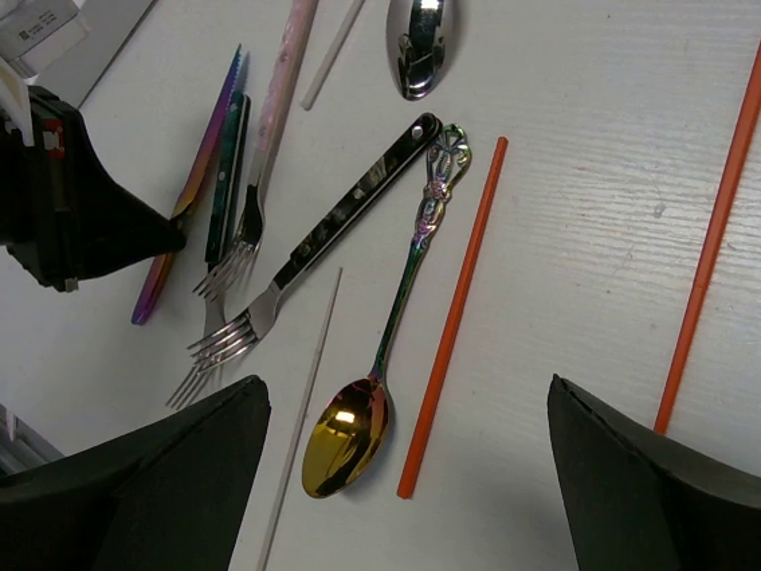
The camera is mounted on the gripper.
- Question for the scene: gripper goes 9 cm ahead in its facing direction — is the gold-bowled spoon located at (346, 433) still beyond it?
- No.
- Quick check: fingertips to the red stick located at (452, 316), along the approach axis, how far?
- About 9.1 cm.
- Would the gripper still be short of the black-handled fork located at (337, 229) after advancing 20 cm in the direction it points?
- No.
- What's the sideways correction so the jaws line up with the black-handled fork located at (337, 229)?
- Left 4.6 cm.
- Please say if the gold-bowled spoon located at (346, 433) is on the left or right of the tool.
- Left.
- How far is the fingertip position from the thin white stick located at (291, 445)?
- About 19.2 cm.
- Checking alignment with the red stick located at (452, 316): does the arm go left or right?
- Right.
